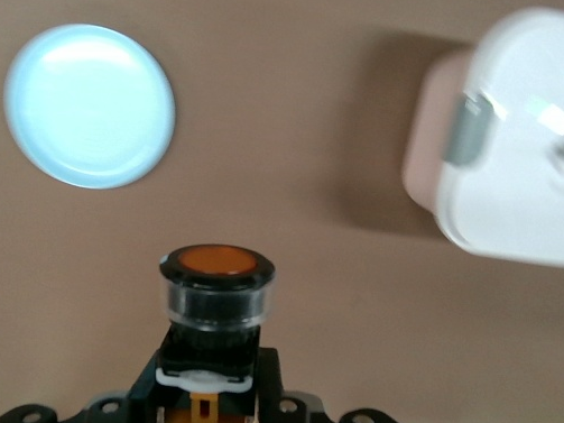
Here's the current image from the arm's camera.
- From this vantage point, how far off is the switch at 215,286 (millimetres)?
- 117mm
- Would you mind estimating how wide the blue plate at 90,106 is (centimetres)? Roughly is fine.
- 20cm
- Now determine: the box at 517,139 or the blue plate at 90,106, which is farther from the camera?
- the blue plate
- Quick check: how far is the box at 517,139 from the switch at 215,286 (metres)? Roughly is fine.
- 0.43m
